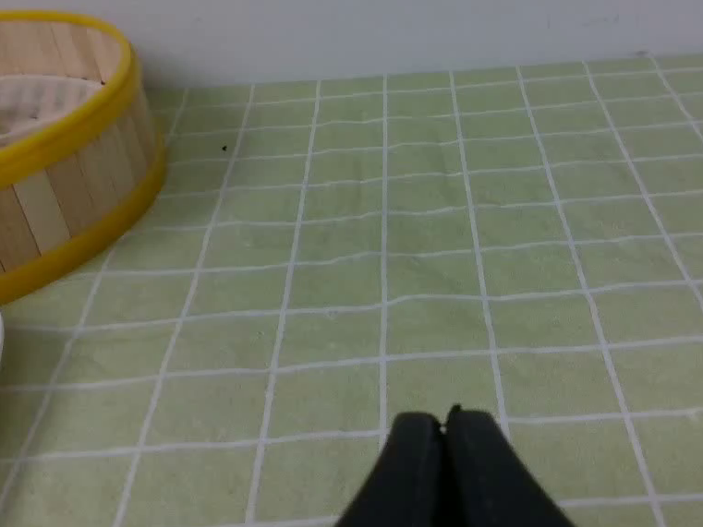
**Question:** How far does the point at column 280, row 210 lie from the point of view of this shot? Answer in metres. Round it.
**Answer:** Maybe 0.47 m.

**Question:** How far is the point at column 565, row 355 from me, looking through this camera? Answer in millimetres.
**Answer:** It's about 351 mm away.

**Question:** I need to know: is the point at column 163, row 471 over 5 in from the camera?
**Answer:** yes

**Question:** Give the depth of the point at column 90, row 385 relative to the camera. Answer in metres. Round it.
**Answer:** About 0.37 m.

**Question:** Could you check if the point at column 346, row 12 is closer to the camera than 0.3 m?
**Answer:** no

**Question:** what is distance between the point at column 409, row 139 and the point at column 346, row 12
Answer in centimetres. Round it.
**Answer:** It comes to 12 cm.

